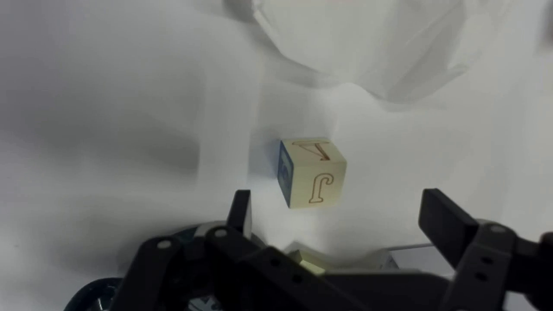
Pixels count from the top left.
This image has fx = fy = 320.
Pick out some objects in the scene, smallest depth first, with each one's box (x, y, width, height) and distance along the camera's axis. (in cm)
1. wooden letter block: [278, 138, 68, 71], 16.7 cm
2. white plastic bag: [253, 0, 259, 101], 16.8 cm

